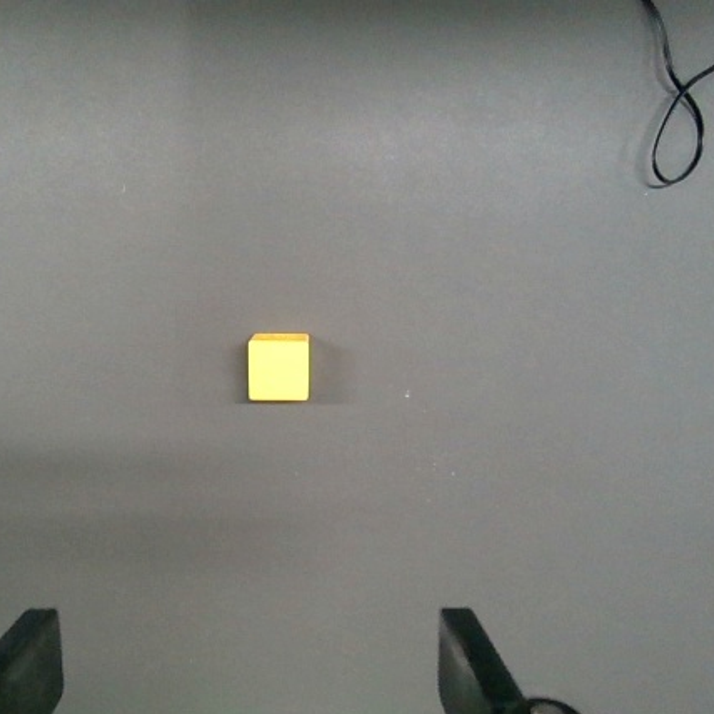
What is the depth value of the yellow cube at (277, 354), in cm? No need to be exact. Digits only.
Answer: 54
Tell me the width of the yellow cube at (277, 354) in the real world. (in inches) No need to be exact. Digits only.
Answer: 2
